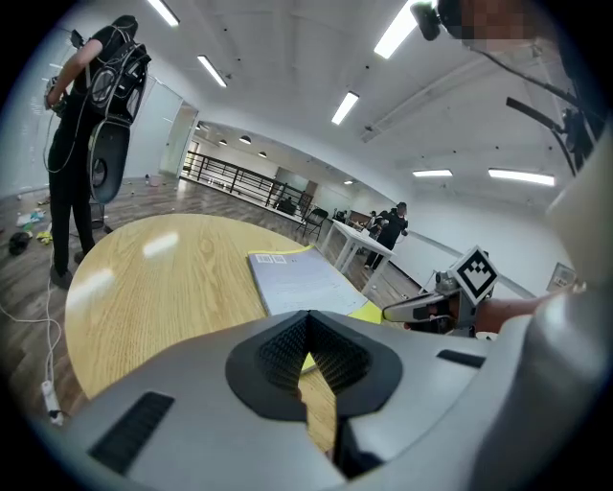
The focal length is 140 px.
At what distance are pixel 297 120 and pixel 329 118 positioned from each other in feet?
3.174

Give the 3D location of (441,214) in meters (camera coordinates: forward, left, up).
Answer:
(3.555, -4.207, 0.903)

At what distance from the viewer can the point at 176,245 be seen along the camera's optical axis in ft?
0.750

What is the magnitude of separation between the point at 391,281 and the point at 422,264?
5.964 feet

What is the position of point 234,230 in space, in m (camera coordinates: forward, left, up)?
(0.416, 0.224, 0.038)

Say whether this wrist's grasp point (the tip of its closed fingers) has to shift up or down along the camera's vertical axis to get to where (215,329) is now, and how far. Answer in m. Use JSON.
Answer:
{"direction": "down", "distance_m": 0.050}

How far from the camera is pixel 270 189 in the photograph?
4.419 metres

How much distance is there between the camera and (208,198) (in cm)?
291.3

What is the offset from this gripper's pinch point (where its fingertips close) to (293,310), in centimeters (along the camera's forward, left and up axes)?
(10.2, 2.9, -5.1)

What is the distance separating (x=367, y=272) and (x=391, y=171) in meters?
3.784

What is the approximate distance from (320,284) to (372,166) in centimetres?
518.0

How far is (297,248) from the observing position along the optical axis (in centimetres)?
50.7

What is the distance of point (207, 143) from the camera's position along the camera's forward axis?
4.343 metres

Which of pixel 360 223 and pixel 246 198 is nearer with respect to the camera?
pixel 246 198

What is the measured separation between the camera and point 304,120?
140.73 inches

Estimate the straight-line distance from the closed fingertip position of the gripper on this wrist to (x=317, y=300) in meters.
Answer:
0.154

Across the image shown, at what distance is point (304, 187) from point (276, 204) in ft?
4.194

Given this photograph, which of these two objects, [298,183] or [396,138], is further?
[298,183]

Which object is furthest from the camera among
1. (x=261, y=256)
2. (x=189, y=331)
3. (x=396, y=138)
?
(x=396, y=138)

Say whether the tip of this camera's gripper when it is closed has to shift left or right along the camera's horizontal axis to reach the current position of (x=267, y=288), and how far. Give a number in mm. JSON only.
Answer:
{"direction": "left", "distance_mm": 75}

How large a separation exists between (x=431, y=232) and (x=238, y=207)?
5694 mm

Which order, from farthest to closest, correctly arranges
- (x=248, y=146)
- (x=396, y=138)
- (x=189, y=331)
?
(x=248, y=146), (x=396, y=138), (x=189, y=331)

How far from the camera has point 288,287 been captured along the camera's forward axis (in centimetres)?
25.8

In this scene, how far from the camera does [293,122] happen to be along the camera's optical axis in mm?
3580

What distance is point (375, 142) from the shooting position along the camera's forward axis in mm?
3678

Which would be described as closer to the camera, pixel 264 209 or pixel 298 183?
pixel 264 209

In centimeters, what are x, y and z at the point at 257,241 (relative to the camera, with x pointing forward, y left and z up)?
(42.0, 15.0, 0.5)
